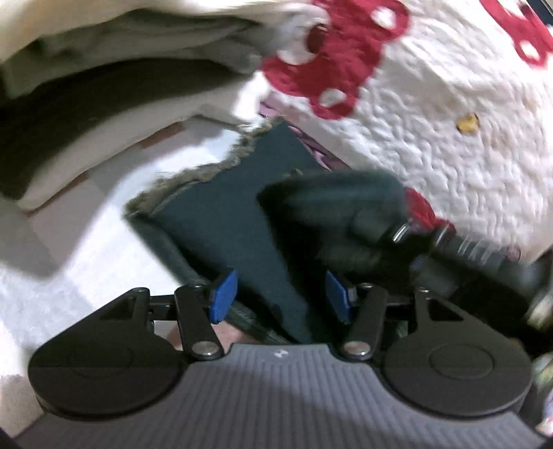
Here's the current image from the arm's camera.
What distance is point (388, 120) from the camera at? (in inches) 14.1 in
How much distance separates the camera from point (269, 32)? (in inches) 7.3 in
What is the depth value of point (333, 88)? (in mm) 363 mm
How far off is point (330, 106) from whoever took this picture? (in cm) 37.9 cm
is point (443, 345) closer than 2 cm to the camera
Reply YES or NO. NO
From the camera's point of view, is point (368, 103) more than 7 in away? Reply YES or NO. YES
